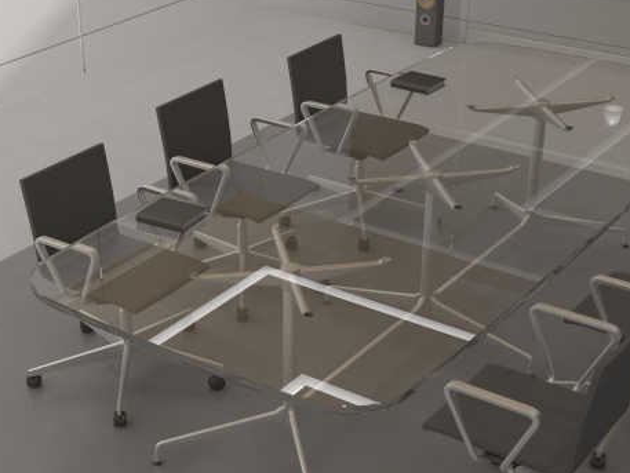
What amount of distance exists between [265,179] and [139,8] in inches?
156

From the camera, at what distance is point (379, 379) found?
324cm

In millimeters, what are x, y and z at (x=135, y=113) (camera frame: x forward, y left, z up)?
(7099, 1045, 714)

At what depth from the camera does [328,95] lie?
5.73m

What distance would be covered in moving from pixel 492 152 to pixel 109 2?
12.7ft

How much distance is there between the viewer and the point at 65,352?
4.71 metres

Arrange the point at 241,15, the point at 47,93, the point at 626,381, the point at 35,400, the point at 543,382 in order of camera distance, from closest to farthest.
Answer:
the point at 626,381 < the point at 543,382 < the point at 35,400 < the point at 47,93 < the point at 241,15

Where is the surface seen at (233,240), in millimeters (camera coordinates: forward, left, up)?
(3981, 266, -14)

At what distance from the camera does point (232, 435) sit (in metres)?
4.23

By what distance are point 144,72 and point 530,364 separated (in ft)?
13.1

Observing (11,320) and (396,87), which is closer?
(11,320)

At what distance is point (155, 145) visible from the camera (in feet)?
21.8

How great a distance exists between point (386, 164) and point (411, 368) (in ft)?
4.61

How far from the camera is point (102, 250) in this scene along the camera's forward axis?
12.8 feet

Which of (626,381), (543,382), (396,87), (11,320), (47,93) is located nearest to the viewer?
(626,381)

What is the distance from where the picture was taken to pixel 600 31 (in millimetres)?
7700

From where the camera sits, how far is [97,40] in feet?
25.5

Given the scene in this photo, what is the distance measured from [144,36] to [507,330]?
13.5 feet

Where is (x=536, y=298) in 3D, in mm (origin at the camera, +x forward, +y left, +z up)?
(5140, -915, -259)

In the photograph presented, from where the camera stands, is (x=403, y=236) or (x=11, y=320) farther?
(x=11, y=320)

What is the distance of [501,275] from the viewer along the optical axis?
12.4 ft

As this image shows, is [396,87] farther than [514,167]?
Yes

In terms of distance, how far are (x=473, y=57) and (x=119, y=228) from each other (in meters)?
2.28
